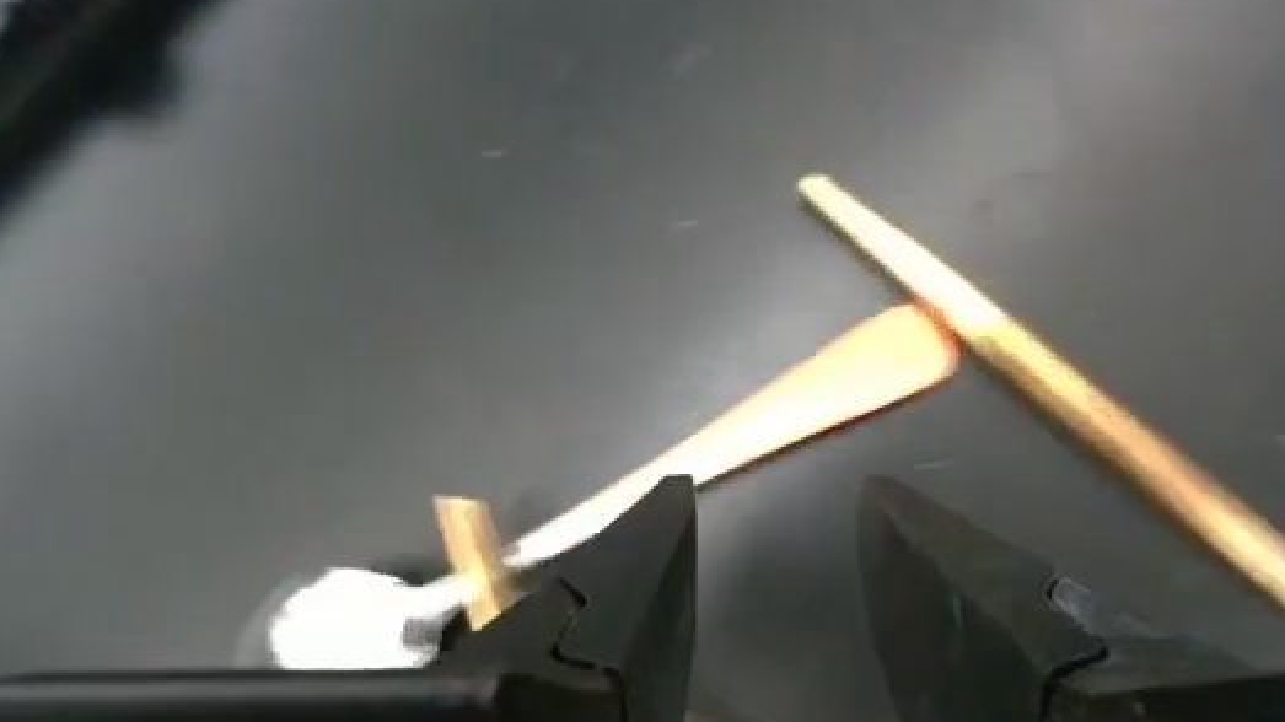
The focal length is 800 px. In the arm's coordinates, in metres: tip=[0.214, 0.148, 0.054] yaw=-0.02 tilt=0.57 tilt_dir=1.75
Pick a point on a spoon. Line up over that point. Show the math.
Spoon: pixel (757, 426)
Spot straight below the gripper: (789, 520)
Gap right in the picture ~ -0.005 m
Gap up in the picture ~ 0.018 m
Picture right, in the arm's axes = (cos(yaw), sin(yaw)) = (cos(-0.02), sin(-0.02)) = (1.000, -0.020)
Picture up, in the arm's axes = (-sin(yaw), cos(yaw)) = (0.020, 1.000)
Move = gap right * picture right + gap up * picture up = -0.005 * (1.000, -0.020) + 0.018 * (0.020, 1.000) = (-0.005, 0.018) m
New position = tip + move = (0.214, 0.148) + (-0.005, 0.018) = (0.209, 0.166) m
Length of the move = sqrt((-0.005)**2 + 0.018**2) = 0.019 m
Already lined up (within 0.02 m)? 0.019 < 0.02, so yes
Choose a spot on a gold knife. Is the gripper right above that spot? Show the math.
Gold knife: pixel (1067, 403)
Spot straight below the gripper: (789, 520)
Gap right in the picture ~ 0.053 m
Gap up in the picture ~ 0.021 m
Picture right, in the arm's axes = (cos(yaw), sin(yaw)) = (cos(-0.02), sin(-0.02)) = (1.000, -0.020)
Picture up, in the arm's axes = (-sin(yaw), cos(yaw)) = (0.020, 1.000)
Move = gap right * picture right + gap up * picture up = 0.053 * (1.000, -0.020) + 0.021 * (0.020, 1.000) = (0.053, 0.020) m
New position = tip + move = (0.214, 0.148) + (0.053, 0.020) = (0.267, 0.168) m
Length of the move = sqrt(0.053**2 + 0.020**2) = 0.057 m
Lined up (within 0.02 m)? 0.057 >= 0.02, so no
